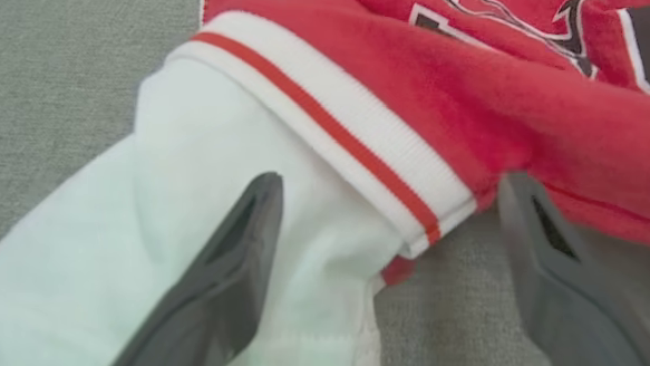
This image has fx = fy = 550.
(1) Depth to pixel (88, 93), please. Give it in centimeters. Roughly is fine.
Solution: ~20 cm
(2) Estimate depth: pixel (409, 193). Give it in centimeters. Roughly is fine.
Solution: ~11 cm
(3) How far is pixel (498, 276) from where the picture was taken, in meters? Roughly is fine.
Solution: ~0.14 m
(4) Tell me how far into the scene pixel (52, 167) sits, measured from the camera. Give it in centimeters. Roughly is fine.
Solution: ~18 cm
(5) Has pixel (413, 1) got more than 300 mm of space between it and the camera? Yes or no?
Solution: no
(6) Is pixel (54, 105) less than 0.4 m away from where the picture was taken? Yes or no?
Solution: yes
